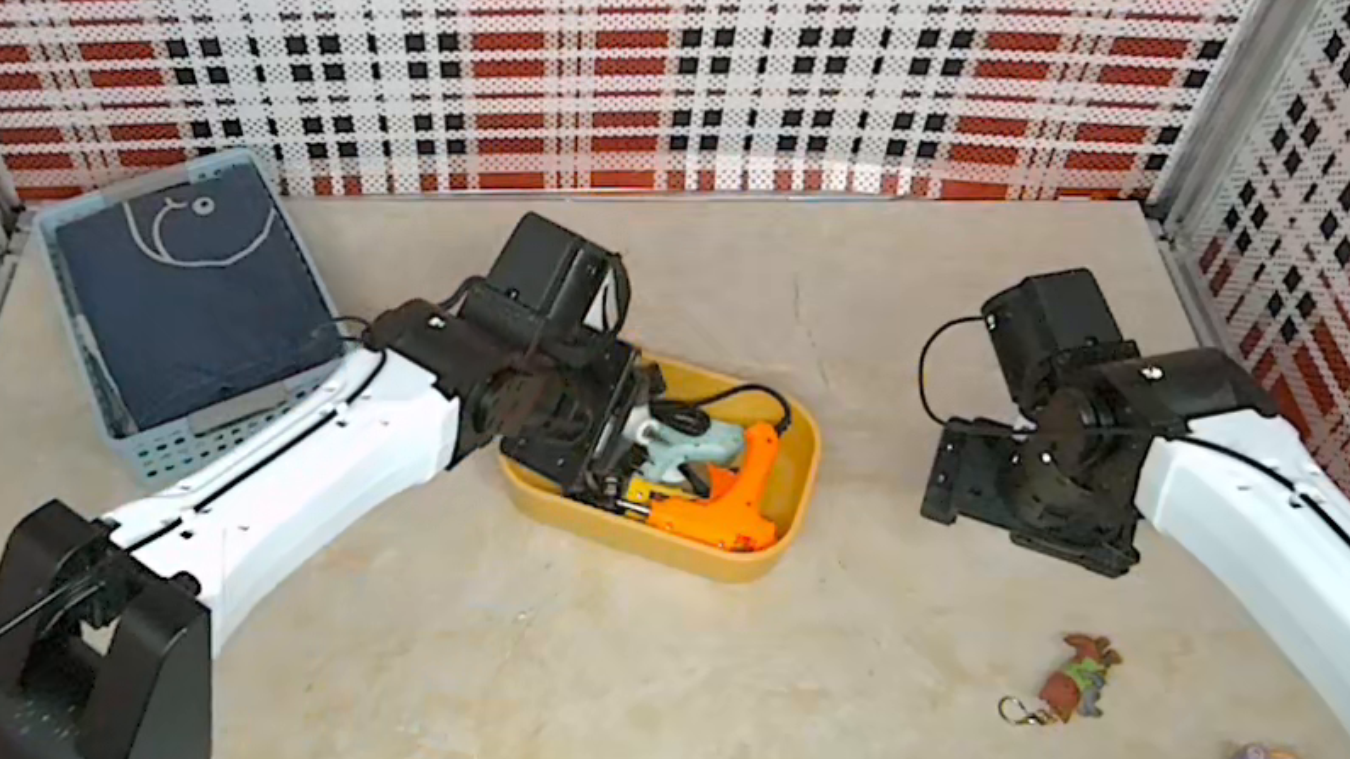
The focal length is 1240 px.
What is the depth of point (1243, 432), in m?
0.57
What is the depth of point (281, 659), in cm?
93.7
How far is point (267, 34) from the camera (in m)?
1.14
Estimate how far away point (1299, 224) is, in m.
1.09
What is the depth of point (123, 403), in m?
1.03
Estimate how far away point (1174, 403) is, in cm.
58.8
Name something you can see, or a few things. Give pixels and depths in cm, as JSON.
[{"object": "red green toy keychain", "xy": [1075, 690], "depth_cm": 90.4}, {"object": "dark blue folded cloth", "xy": [189, 296], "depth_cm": 108.2}]
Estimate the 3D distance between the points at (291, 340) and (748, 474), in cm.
39.5
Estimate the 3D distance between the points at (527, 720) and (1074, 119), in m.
0.79
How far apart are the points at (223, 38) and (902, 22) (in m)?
0.62
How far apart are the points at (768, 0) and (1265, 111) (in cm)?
46.8
